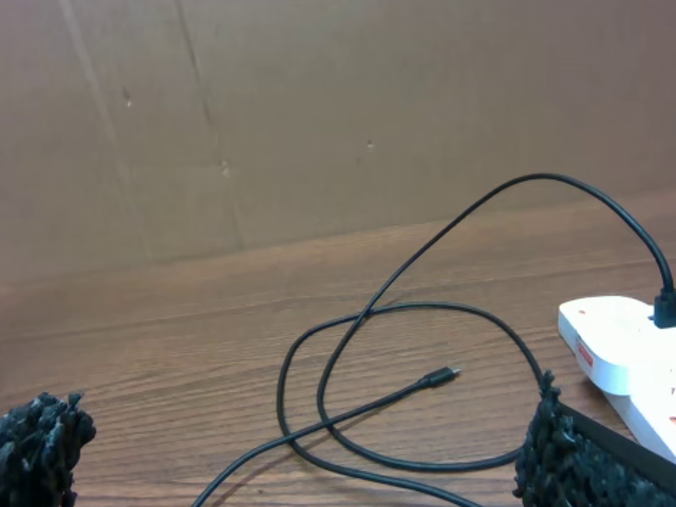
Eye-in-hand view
Distance from camera: which is greater, point column 36, row 151 or point column 293, row 435? point column 36, row 151
Point column 439, row 355 and point column 330, row 197: which is further from the camera? point column 330, row 197
What is the distance between the camera and point column 297, row 138 (cm)? Round it. approx. 59cm
Camera distance of point column 276, row 88 (cm)? Round it. approx. 56cm
How far away from the viewer does point column 175, row 308 sit (cm)? Round it. approx. 53cm
